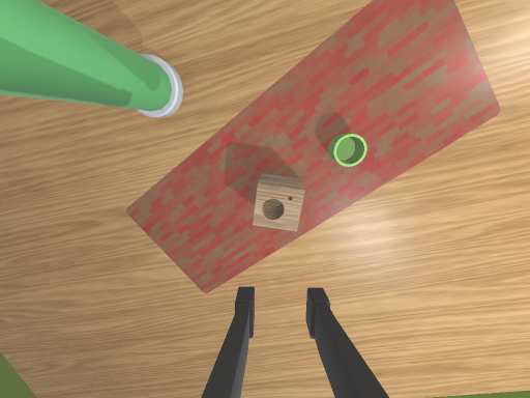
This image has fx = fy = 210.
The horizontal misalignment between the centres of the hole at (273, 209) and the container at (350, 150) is 143 mm.
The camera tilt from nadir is 18 degrees.
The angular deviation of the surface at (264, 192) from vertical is 90 degrees.
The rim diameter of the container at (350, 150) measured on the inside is 41 mm.
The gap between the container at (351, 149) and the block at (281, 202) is 63 mm.
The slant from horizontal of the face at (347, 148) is 1 degree.
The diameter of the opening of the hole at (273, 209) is 34 mm.
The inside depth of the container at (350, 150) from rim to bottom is 40 mm.
